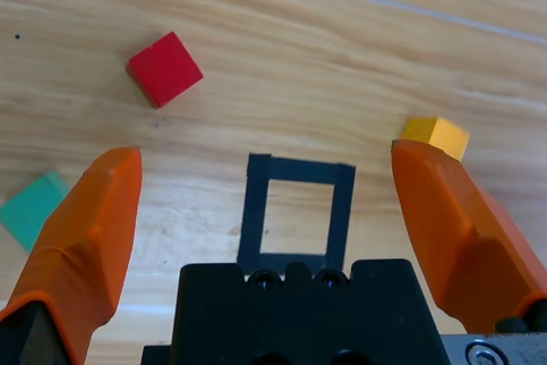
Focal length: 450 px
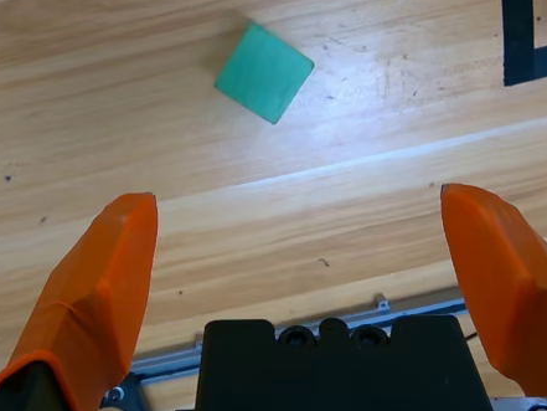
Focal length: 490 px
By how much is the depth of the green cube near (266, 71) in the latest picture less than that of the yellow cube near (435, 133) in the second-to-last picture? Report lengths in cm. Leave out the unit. 12
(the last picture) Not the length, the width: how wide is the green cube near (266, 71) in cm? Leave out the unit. 4
